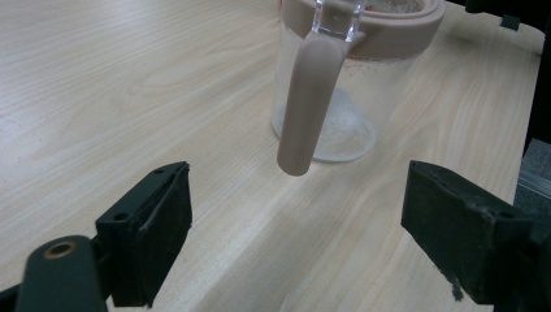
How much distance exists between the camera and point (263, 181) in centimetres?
17.0

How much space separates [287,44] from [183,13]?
220 mm

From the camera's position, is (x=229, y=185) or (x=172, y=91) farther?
(x=172, y=91)

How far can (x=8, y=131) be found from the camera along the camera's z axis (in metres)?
0.175

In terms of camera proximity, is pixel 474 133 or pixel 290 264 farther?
pixel 474 133

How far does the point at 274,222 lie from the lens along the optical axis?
0.501 feet

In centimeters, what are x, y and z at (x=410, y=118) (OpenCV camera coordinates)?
(10.7, -3.0, 22.5)

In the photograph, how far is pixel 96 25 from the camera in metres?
0.275

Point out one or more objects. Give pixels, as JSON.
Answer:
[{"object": "jar", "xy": [338, 85]}]

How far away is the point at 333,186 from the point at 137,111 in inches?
5.71

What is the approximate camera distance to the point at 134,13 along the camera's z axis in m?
0.300

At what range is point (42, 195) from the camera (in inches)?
5.86

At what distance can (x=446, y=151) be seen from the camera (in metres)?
0.203

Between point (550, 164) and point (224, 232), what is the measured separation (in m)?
1.310

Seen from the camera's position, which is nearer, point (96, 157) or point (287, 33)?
point (287, 33)

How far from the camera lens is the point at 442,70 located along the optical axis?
0.933 ft

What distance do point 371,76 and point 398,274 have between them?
0.099 metres

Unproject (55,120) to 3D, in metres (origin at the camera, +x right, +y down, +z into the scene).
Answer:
(-0.146, -0.024, 0.185)
